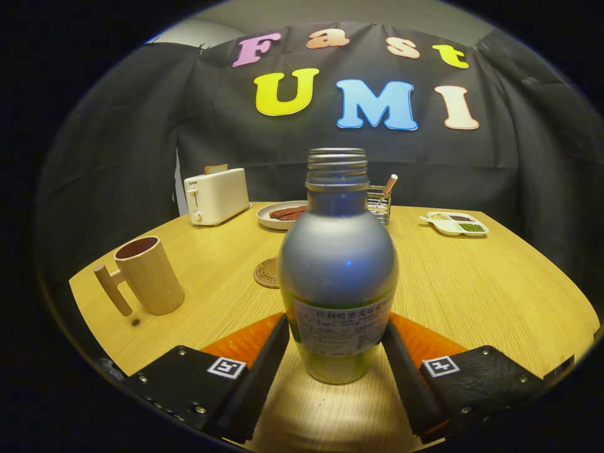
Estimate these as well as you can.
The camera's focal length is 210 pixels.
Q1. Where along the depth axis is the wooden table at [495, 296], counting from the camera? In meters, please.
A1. 0.176 meters

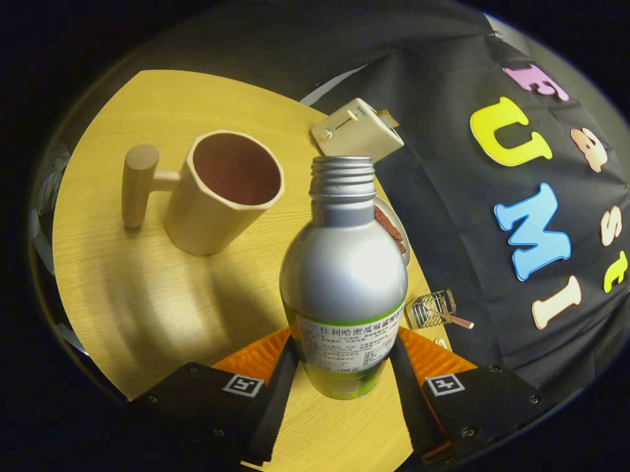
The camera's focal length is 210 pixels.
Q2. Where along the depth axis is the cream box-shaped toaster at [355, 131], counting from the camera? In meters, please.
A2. 0.428 meters

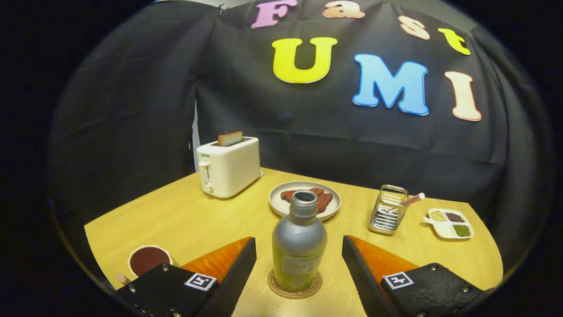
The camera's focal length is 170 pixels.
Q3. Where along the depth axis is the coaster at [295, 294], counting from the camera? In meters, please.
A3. 0.183 meters

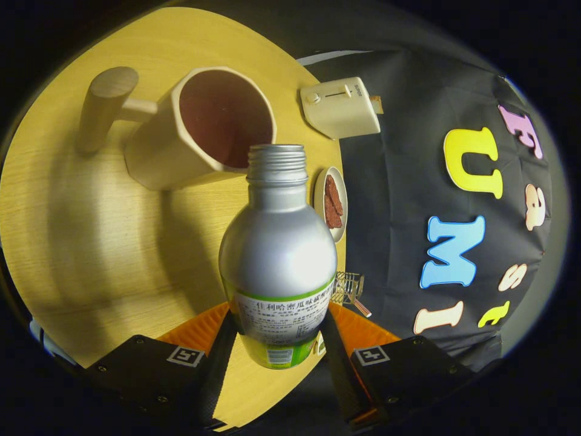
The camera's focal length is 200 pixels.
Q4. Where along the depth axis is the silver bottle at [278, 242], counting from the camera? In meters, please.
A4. 0.080 meters

